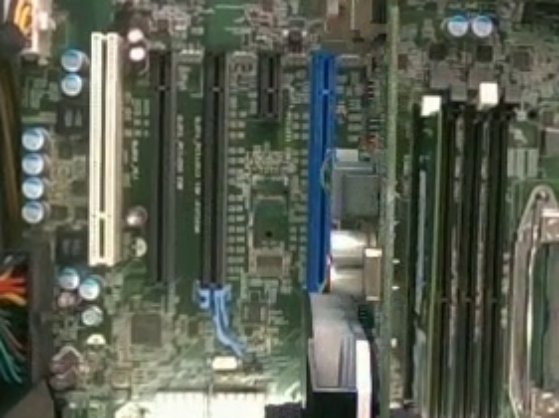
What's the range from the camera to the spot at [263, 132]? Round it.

12 inches

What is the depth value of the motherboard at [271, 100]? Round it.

12 inches

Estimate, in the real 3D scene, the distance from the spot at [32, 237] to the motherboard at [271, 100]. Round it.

4 inches

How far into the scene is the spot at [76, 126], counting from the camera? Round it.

12 inches

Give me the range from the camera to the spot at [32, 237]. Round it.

12 inches

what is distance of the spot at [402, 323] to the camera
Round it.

12 inches

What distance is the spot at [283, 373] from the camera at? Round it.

12 inches

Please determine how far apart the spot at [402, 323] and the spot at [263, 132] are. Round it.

4 inches

